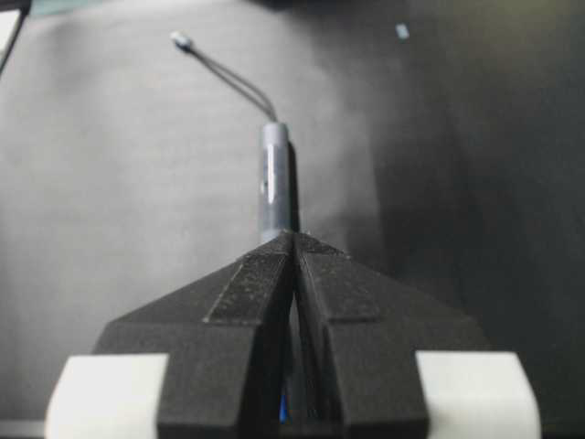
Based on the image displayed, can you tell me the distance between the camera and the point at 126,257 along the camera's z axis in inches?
16.35

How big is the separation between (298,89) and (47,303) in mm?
245

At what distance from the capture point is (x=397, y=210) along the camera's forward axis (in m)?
0.410

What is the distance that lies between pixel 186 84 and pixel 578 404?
0.362m

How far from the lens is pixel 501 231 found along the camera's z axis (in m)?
0.391

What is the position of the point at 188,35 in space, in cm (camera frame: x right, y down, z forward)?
(-8.5, -16.3, 50.3)

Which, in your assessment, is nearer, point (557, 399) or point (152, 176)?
point (557, 399)

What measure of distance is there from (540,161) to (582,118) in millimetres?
45

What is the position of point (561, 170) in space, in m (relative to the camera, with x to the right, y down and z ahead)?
(0.185, -0.039, 0.403)

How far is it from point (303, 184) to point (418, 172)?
82 mm

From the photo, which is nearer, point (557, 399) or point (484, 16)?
point (557, 399)

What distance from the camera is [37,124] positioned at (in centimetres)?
49.6

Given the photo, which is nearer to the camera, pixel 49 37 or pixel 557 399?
pixel 557 399

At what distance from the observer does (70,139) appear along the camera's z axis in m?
0.483

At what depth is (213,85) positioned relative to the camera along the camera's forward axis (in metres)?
0.485

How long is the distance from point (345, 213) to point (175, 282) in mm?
125

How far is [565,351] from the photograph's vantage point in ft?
1.099

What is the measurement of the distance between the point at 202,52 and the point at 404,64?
16.5cm

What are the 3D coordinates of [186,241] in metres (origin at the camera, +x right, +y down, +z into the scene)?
(-0.072, 0.010, 0.417)

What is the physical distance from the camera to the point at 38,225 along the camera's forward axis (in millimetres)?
441

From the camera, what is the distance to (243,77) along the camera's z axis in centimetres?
48.3
